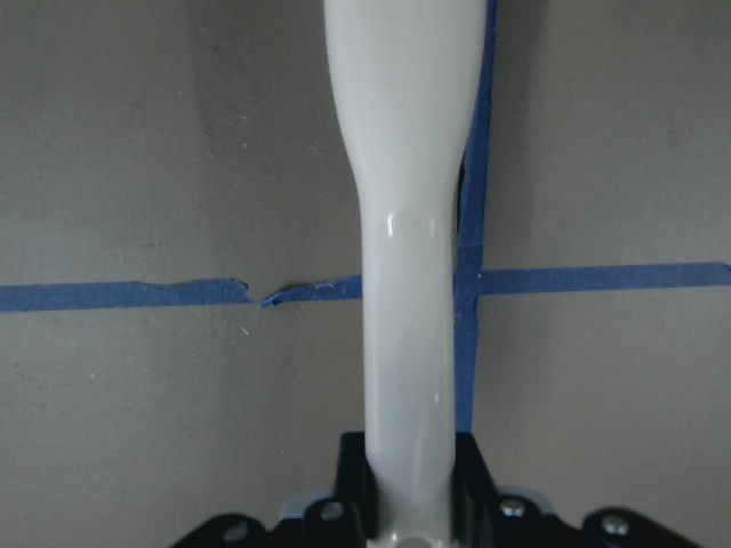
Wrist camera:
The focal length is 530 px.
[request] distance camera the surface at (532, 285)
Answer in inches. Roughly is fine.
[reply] Roughly 8 in.
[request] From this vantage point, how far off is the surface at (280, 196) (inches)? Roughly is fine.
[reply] Roughly 7 in.
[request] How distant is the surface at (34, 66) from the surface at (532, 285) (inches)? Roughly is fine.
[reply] Roughly 7 in.
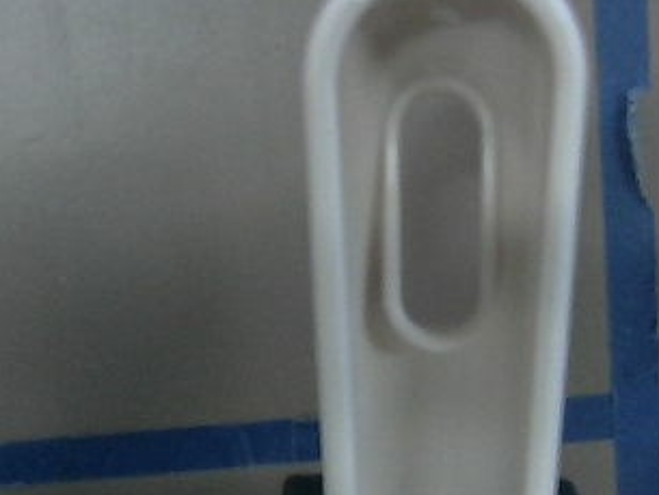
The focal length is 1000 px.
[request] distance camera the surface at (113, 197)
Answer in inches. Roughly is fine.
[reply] Roughly 8 in.
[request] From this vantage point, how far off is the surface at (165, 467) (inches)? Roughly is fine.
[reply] Roughly 8 in.
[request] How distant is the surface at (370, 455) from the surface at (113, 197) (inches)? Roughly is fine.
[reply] Roughly 3 in.
